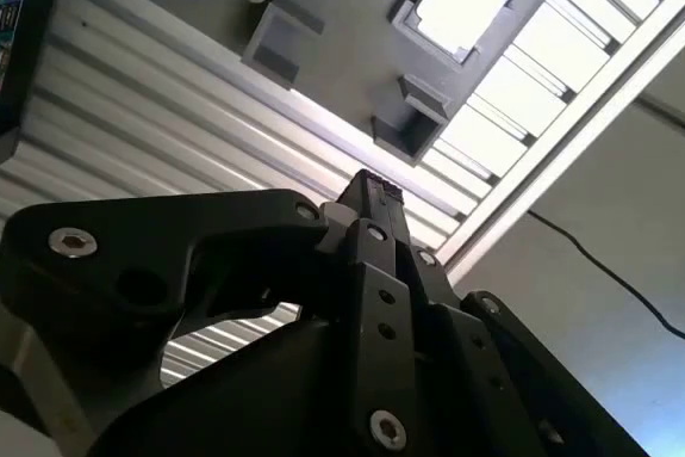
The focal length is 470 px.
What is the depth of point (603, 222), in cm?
139.7
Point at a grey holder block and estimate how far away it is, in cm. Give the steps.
Pixel: (276, 47)
Edge pixels: (263, 74), (300, 7)
Apparent size = √((300 − 263)² + (74 − 7)²) = 77 px
Real size ≈ 4.6 cm
Depth = focal length × real size / apparent size = 470 × 4.6 / 77 = 28.1 cm
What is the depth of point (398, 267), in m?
0.119
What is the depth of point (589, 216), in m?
1.388
